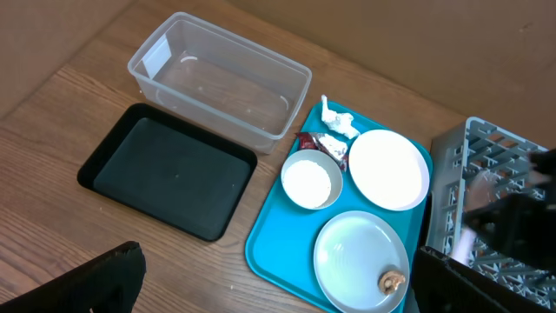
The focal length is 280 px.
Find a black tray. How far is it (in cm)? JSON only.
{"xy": [162, 166], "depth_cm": 53.9}
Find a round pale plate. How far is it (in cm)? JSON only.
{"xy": [360, 250], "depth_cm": 53.5}
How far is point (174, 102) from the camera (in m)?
0.542
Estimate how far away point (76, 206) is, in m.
0.487
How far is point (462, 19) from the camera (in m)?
0.559
